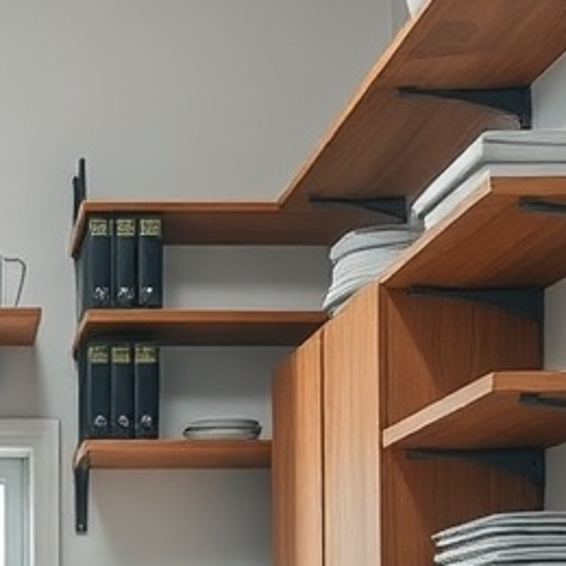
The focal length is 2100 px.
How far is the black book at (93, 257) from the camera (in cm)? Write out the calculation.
Edge pixels: (96, 215), (96, 309)
Real size ≈ 20.5 cm
Size in the image = 309 − 215 = 94 px
Distance from the camera = focal length × real size ÷ size in the image = 2100 × 20.5 ÷ 94 = 458.0 cm
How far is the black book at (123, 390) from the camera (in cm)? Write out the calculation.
Edge pixels: (122, 343), (122, 438)
Real size ≈ 20.9 cm
Size in the image = 438 − 343 = 95 px
Distance from the camera = focal length × real size ÷ size in the image = 2100 × 20.9 ÷ 95 = 462.0 cm
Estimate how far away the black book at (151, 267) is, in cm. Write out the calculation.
Edge pixels: (150, 216), (150, 308)
Real size ≈ 20.1 cm
Size in the image = 308 − 216 = 92 px
Distance from the camera = focal length × real size ÷ size in the image = 2100 × 20.1 ÷ 92 = 458.8 cm
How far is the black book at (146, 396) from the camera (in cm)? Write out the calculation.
Edge pixels: (146, 342), (146, 439)
Real size ≈ 21.3 cm
Size in the image = 439 − 342 = 97 px
Distance from the camera = focal length × real size ÷ size in the image = 2100 × 21.3 ÷ 97 = 461.1 cm
